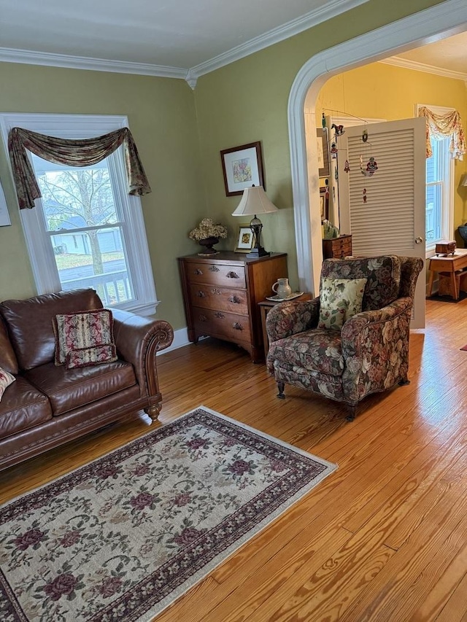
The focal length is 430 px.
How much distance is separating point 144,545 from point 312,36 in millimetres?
3534

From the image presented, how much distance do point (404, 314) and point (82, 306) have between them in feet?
7.89

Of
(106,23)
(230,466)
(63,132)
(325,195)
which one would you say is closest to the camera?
(230,466)

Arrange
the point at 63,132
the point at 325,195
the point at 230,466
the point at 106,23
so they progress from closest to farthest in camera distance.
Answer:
the point at 230,466, the point at 106,23, the point at 63,132, the point at 325,195

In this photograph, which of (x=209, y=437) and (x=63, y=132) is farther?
(x=63, y=132)

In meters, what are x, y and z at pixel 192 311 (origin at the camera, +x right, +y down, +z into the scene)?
(-0.43, 0.01, 4.52)

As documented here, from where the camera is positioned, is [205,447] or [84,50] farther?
[84,50]

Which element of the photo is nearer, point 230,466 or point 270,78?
point 230,466

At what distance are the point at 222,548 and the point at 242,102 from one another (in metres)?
3.59

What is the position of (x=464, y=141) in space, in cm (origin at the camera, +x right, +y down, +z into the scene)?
(311, -228, 585)

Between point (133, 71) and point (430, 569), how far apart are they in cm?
420

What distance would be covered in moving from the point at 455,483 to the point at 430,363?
153 centimetres

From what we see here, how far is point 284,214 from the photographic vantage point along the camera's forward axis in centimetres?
387

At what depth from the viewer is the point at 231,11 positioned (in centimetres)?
296

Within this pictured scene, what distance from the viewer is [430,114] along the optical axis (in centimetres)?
527

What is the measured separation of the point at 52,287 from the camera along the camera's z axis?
3.63 metres

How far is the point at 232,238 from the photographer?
4453 millimetres

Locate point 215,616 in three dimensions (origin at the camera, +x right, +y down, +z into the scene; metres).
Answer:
(-0.07, 1.12, 1.60)

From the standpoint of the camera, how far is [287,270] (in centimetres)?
397

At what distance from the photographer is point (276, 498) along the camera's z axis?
2.16 metres

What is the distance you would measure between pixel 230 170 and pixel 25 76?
6.10 feet

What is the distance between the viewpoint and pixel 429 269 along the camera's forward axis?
5414 mm

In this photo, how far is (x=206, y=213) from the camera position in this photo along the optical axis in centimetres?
465
